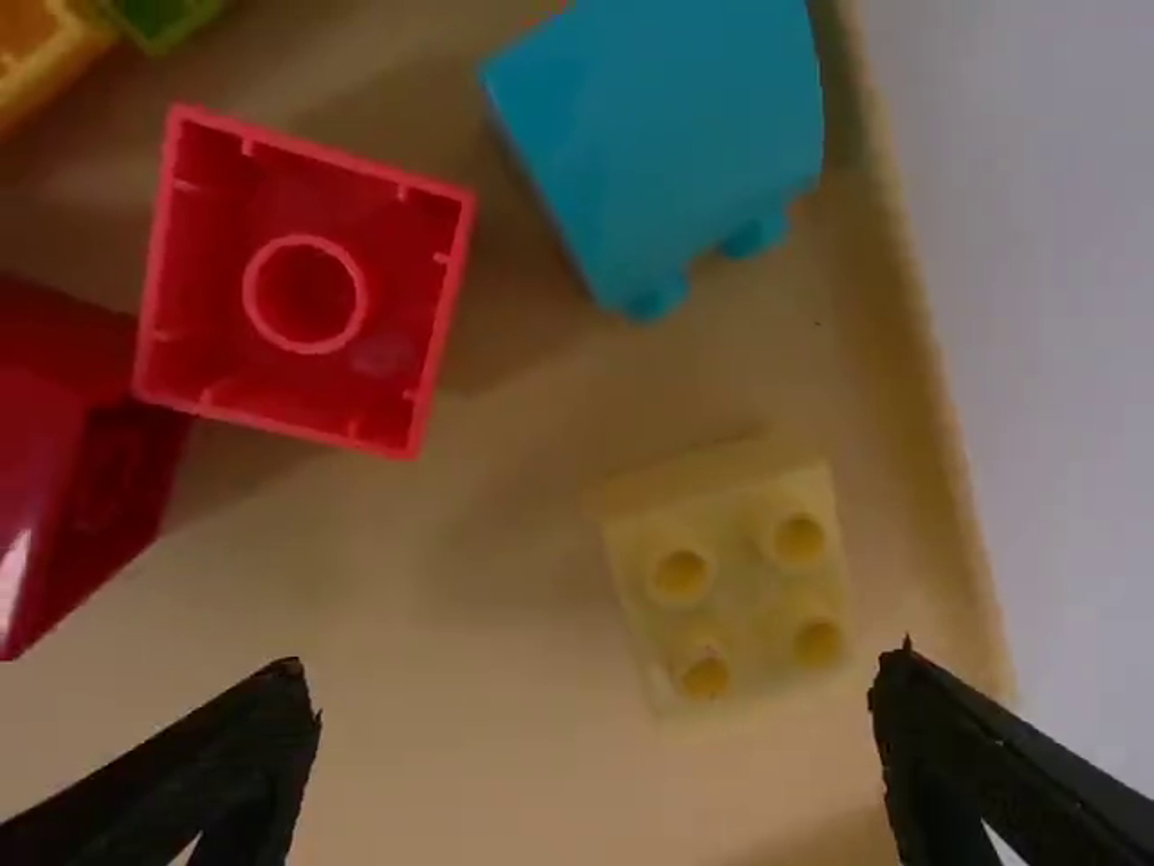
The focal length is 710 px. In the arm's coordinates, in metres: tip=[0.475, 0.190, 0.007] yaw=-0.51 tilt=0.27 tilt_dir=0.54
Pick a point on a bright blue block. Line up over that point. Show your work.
Bright blue block: pixel (657, 138)
Going straight down, the gripper lands at: (576, 614)
Gap right in the picture ≈ 0.006 m
Gap up in the picture ≈ 0.070 m
Picture right, in the arm's axes = (cos(yaw), sin(yaw)) = (cos(-0.51), sin(-0.51)) = (0.873, -0.488)
Picture up, in the arm's axes = (-sin(yaw), cos(yaw)) = (0.488, 0.873)
Move = gap right · picture right + gap up · picture up = 0.006 · (0.873, -0.488) + 0.070 · (0.488, 0.873) = (0.039, 0.058) m
Target = tip + move = (0.475, 0.190) + (0.039, 0.058) = (0.514, 0.248) m
Length of the move = √(0.039² + 0.058²) = 0.070 m
Lined up to begin with (within 0.02 m)? 0.070 ≥ 0.02, so no
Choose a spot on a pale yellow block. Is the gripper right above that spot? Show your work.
Pale yellow block: pixel (732, 585)
Going straight down, the gripper lands at: (576, 614)
Gap right in the picture ≈ 0.020 m
Gap up in the picture ≈ 0.013 m
Picture right, in the arm's axes = (cos(yaw), sin(yaw)) = (cos(-0.51), sin(-0.51)) = (0.873, -0.488)
Picture up, in the arm's axes = (-sin(yaw), cos(yaw)) = (0.488, 0.873)
Move = gap right · picture right + gap up · picture up = 0.020 · (0.873, -0.488) + 0.013 · (0.488, 0.873) = (0.024, 0.002) m
Target = tip + move = (0.475, 0.190) + (0.024, 0.002) = (0.499, 0.192) m
Length of the move = √(0.024² + 0.002²) = 0.024 m
Lined up (within 0.02 m)? 0.024 ≥ 0.02, so no
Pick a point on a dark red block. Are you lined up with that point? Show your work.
Dark red block: pixel (56, 468)
Going straight down, the gripper lands at: (576, 614)
Gap right in the picture ≈ -0.057 m
Gap up in the picture ≈ 0.037 m
Picture right, in the arm's axes = (cos(yaw), sin(yaw)) = (cos(-0.51), sin(-0.51)) = (0.873, -0.488)
Picture up, in the arm's axes = (-sin(yaw), cos(yaw)) = (0.488, 0.873)
Move = gap right · picture right + gap up · picture up = -0.057 · (0.873, -0.488) + 0.037 · (0.488, 0.873) = (-0.032, 0.060) m
Target = tip + move = (0.475, 0.190) + (-0.032, 0.060) = (0.443, 0.250) m
Length of the move = √((-0.032)² + 0.060²) = 0.068 m
Lined up (within 0.02 m)? 0.068 ≥ 0.02, so no
